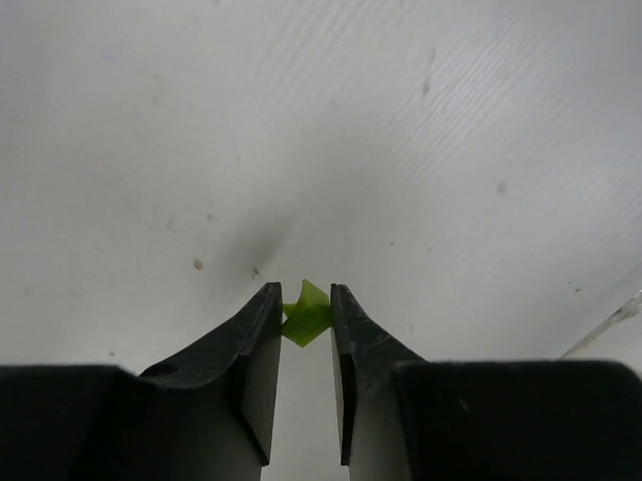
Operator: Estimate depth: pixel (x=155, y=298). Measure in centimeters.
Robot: ~19.2 centimeters.
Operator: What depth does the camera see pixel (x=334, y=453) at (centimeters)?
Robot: ~25.7 centimeters.
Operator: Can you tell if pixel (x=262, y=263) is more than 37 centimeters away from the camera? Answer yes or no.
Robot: No.
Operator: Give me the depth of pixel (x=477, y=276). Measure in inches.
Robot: ~8.1 inches.
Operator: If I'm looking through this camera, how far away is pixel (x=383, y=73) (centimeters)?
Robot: ~15.7 centimeters.
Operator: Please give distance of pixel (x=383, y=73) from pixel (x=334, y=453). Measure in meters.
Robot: ~0.225 meters.
